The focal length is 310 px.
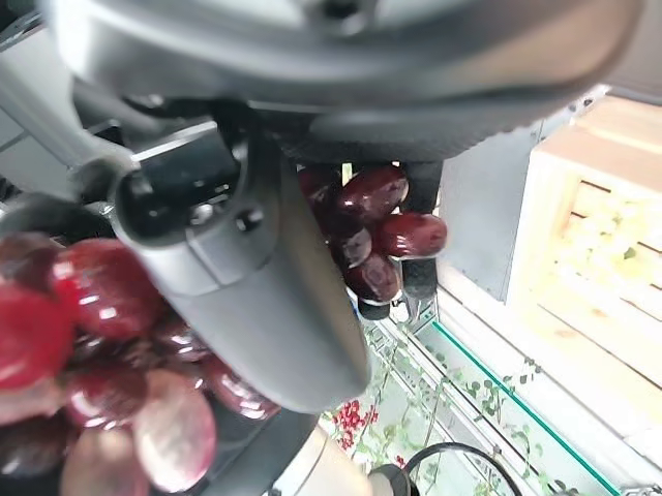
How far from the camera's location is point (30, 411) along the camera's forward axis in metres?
0.095

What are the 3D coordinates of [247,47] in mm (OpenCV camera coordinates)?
(-11, -29, 43)

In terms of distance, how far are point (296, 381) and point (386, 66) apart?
66 millimetres

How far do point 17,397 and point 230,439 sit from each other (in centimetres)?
6.6

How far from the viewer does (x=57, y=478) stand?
97 mm

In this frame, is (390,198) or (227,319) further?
(390,198)

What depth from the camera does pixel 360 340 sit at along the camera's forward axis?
85mm

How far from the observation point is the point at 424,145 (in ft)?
0.241

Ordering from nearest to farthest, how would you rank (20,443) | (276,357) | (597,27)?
(597,27) < (276,357) < (20,443)

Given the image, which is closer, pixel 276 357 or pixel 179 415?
pixel 276 357

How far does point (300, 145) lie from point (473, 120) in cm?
3.6

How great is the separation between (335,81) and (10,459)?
5.37 inches

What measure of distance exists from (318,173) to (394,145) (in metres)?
0.034

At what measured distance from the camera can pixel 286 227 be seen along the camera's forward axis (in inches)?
2.34

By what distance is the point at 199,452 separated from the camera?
10.5cm

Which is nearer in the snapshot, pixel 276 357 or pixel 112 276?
pixel 276 357

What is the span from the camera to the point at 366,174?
0.340 ft

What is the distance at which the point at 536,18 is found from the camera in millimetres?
40

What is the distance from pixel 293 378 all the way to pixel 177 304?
31 millimetres

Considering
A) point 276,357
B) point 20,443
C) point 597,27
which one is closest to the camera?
point 597,27

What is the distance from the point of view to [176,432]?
103 millimetres

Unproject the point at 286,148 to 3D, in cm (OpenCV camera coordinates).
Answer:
(-1.0, -2.5, 7.4)

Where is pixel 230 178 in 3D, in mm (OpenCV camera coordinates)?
(-18, -14, 57)
